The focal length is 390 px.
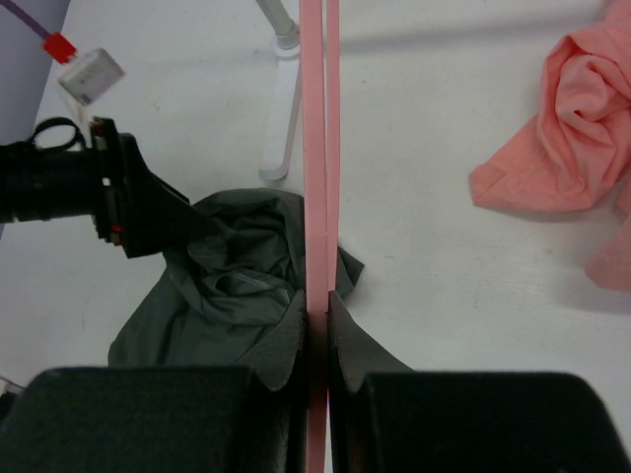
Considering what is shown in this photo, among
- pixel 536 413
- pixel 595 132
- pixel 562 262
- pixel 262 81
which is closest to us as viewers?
pixel 536 413

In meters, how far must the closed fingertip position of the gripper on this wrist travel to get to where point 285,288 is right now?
0.277

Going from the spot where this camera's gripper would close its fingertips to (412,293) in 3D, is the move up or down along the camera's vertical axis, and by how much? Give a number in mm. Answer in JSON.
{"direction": "down", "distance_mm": 34}

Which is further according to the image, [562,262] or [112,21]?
[112,21]

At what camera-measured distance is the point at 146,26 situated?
64.9 cm

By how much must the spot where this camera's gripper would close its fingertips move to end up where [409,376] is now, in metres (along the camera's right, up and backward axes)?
(0.009, 0.006, 0.116)

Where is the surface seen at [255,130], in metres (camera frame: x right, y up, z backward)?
(-0.090, 0.150, -0.517)

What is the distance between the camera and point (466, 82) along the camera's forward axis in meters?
0.421

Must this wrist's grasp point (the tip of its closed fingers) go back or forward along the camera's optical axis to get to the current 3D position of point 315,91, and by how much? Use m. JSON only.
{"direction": "back", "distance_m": 0.039}

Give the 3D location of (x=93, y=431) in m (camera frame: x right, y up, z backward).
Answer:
(-0.019, -0.015, -0.031)

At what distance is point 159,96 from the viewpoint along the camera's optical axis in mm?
602

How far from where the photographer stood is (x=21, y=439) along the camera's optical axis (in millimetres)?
31

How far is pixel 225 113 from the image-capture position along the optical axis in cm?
54.4

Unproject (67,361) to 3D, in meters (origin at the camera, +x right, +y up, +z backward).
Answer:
(-0.379, -0.175, -0.567)

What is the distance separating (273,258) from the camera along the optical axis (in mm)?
442

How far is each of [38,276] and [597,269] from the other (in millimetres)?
752

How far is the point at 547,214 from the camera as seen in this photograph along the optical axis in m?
0.367

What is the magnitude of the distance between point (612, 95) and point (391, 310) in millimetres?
270

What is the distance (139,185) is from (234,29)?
36.1cm

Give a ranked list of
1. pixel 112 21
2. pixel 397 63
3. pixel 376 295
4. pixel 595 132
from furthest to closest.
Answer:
pixel 112 21
pixel 397 63
pixel 376 295
pixel 595 132

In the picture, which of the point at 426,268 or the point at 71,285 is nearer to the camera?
the point at 426,268

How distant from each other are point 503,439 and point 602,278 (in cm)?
29.4

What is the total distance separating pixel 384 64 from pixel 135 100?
0.409 m

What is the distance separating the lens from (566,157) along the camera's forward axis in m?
0.340

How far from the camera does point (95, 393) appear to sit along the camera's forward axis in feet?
0.109

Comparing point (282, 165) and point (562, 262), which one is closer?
point (562, 262)

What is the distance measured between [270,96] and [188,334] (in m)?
0.325
